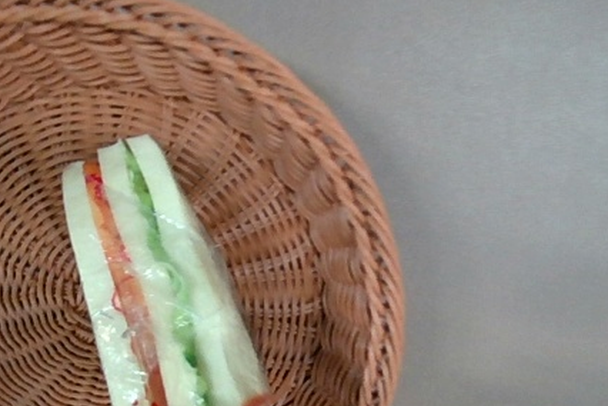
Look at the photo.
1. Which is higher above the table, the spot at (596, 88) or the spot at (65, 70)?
the spot at (65, 70)
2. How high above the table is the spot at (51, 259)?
about 1.8 cm
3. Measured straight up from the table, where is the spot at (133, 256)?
about 8.0 cm
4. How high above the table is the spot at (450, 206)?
about 0.0 cm
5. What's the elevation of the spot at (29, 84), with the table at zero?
about 2.0 cm
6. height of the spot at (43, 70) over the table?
about 2.5 cm
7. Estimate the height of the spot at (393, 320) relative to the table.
about 5.7 cm
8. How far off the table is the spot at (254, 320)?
about 1.7 cm
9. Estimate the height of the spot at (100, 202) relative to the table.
about 6.2 cm
